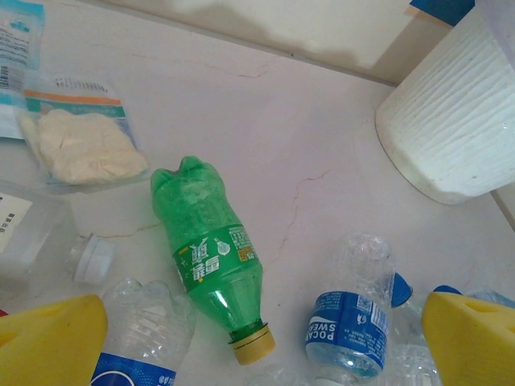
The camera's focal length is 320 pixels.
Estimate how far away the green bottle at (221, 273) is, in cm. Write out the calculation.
Physical size: about 15.0 cm
Edge pixels: (174, 171), (260, 356)
Size in the image = sqrt((260 - 174)^2 + (356 - 171)^2) = 204 px
Distance from the camera = focal length * physical size / size in the image = 320 * 15.0 / 204 = 23.5 cm
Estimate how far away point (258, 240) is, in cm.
31.3
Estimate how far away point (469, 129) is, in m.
0.400
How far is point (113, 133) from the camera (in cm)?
28.9
